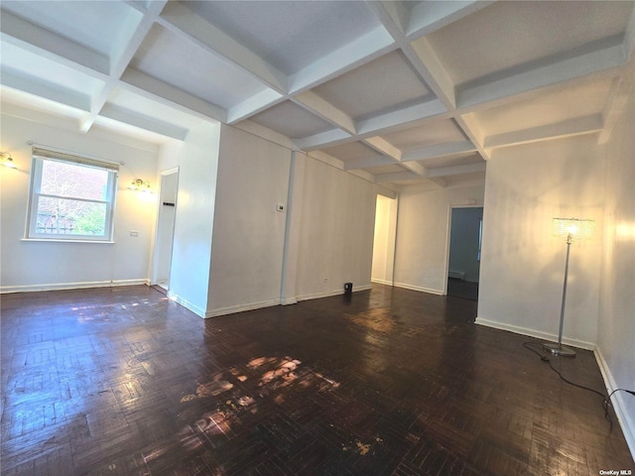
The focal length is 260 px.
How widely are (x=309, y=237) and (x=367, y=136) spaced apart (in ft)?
7.48

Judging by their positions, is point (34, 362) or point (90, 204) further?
point (90, 204)

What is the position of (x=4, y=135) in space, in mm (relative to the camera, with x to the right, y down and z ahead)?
(-4964, -1629, 4172)

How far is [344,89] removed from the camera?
2996 mm

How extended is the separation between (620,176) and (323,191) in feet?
13.5

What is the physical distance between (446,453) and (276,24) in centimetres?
330

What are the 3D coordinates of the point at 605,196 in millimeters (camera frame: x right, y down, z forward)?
(3696, -528, 3373)

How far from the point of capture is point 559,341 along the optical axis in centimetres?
328

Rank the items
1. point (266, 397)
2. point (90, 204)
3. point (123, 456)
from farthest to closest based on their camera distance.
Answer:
point (90, 204), point (266, 397), point (123, 456)

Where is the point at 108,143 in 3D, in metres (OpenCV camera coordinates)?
(-4.11, -1.86, 5.18)

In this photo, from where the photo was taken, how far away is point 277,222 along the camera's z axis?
4688mm

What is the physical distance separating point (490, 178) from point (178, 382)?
5072 mm

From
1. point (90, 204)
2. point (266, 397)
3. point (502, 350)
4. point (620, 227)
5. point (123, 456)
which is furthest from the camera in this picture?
point (90, 204)

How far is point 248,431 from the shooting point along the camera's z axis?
168 centimetres

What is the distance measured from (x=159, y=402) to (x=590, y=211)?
5.35 m

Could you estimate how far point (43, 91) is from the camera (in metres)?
3.52

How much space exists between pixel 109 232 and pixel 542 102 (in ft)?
23.8

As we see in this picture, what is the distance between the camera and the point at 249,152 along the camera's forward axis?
13.7 feet

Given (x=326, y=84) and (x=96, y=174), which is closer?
(x=326, y=84)

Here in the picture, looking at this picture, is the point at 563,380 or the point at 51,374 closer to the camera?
the point at 51,374

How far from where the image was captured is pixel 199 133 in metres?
4.36

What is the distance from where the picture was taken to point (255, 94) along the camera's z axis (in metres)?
3.32

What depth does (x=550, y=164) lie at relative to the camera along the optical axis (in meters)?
3.84
